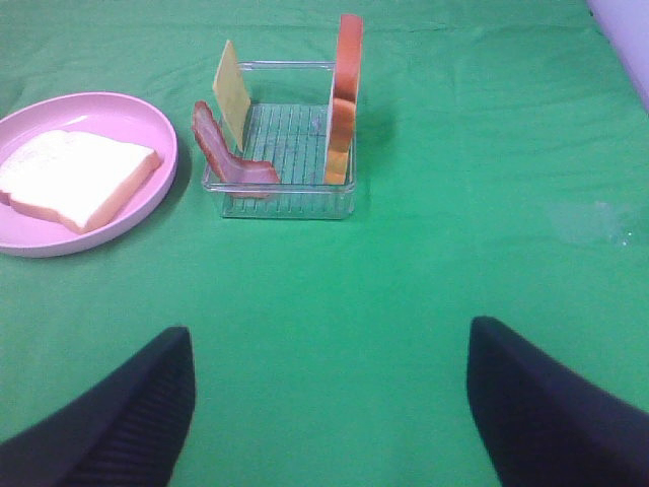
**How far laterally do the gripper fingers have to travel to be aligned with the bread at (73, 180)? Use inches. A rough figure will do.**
9 in to the left

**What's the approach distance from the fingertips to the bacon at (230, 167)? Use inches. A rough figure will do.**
15 in

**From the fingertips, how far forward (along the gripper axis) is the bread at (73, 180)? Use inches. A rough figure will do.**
14 in

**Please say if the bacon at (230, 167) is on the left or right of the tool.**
left

